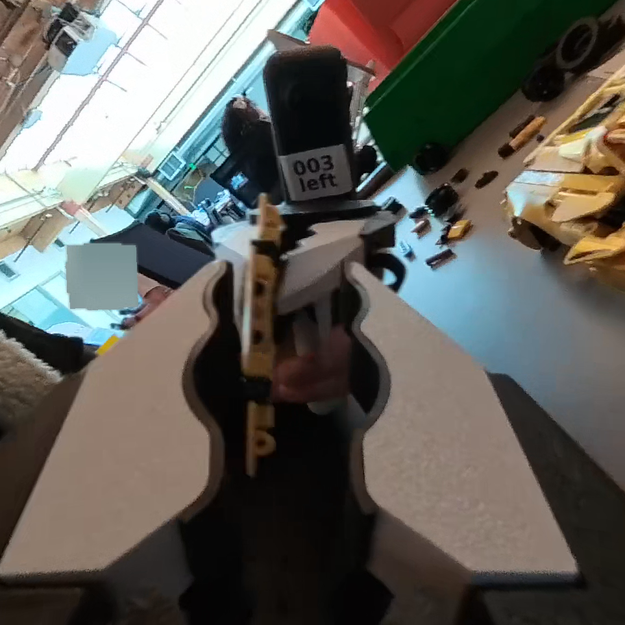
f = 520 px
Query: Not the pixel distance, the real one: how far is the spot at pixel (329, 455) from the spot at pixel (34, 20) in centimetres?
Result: about 561.6 cm
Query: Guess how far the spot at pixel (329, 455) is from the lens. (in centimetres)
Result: about 29.7 cm
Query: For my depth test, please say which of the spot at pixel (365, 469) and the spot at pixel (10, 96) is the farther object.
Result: the spot at pixel (10, 96)
